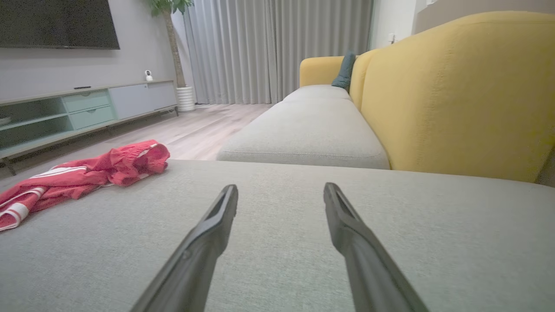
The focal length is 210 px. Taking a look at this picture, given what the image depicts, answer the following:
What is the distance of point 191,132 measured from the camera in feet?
7.394

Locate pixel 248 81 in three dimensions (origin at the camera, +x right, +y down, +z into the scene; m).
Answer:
(-0.519, -1.639, 3.783)

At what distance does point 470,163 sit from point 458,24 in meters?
0.309

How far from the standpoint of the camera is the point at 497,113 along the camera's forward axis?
17.13 inches

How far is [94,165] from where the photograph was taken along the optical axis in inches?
16.47

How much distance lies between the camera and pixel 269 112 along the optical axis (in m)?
1.171

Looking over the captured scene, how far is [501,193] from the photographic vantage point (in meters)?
0.340

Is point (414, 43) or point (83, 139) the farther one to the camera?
point (83, 139)

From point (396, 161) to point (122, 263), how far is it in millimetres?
663

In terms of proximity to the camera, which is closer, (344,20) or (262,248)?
(262,248)

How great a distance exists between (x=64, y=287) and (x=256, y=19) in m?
4.037

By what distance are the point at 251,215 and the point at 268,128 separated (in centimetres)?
55.2

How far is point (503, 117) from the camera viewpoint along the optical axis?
434 millimetres

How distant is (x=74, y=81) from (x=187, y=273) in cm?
300.5

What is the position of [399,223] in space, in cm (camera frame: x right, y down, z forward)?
(15.6, 6.4, 27.1)

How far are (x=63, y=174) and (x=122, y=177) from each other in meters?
0.108

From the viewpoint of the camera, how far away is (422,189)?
352mm

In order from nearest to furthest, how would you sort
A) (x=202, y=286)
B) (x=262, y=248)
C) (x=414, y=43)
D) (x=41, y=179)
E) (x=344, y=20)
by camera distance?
(x=202, y=286) → (x=262, y=248) → (x=41, y=179) → (x=414, y=43) → (x=344, y=20)

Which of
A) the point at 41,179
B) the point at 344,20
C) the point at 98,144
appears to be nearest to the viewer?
the point at 41,179

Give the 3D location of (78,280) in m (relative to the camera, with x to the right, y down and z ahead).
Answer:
(-0.222, 0.119, 0.227)

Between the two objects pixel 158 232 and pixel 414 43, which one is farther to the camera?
pixel 414 43

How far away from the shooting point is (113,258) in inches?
9.78

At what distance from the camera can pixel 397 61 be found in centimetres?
72.2
